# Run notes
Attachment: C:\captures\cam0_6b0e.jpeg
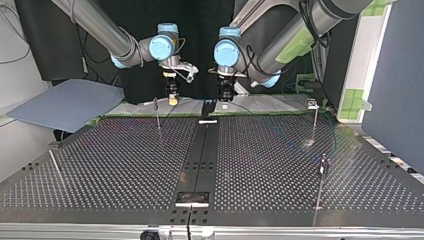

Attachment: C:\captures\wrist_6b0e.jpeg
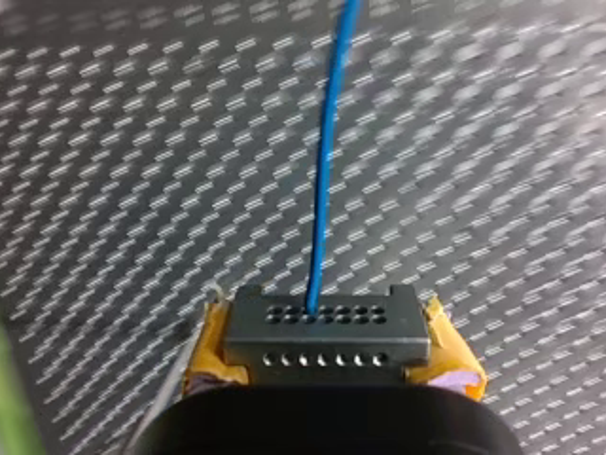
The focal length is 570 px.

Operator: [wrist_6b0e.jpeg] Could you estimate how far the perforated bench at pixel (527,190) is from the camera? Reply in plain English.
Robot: Estimated at 305 mm.
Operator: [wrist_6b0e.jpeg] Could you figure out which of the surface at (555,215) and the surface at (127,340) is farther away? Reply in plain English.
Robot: Farther: the surface at (127,340)
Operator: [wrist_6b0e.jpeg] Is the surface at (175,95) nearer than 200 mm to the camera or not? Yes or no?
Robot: No
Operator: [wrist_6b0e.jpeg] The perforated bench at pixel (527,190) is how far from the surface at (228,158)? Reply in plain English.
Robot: I get 167 mm.
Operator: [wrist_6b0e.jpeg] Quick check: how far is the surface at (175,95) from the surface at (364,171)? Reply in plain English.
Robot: 112 mm or so.
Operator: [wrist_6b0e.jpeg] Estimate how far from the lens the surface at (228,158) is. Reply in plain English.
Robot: About 329 mm from the camera.
